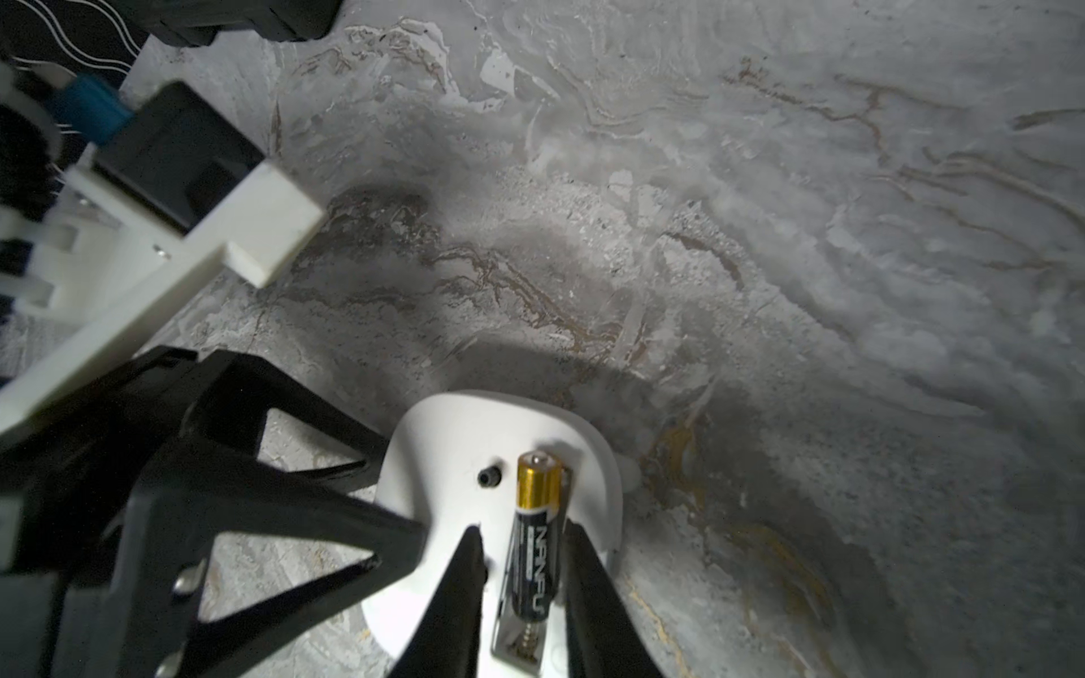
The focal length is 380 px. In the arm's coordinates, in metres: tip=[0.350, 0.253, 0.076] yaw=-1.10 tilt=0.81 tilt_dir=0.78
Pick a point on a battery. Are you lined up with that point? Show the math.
Battery: at (534, 546)
Where the gripper would land if lowered straight down: (541, 539)
Offset right in the image ≈ -0.002 m
Offset up in the image ≈ -0.001 m
Image right, in the arm's axes = (cos(yaw), sin(yaw)) = (cos(-1.10), sin(-1.10)) = (0.454, -0.891)
Image up, in the arm's axes = (-sin(yaw), cos(yaw)) = (0.891, 0.454)
Move = offset right × image right + offset up × image up = -0.002 × (0.454, -0.891) + (-0.001) × (0.891, 0.454) = (-0.002, 0.001) m
Goal = tip + move = (0.350, 0.253) + (-0.002, 0.001) = (0.348, 0.254) m
Distance to move = √((-0.002)² + 0.001²) = 0.002 m
Lined up (within 0.02 m)? 0.002 < 0.02, so yes
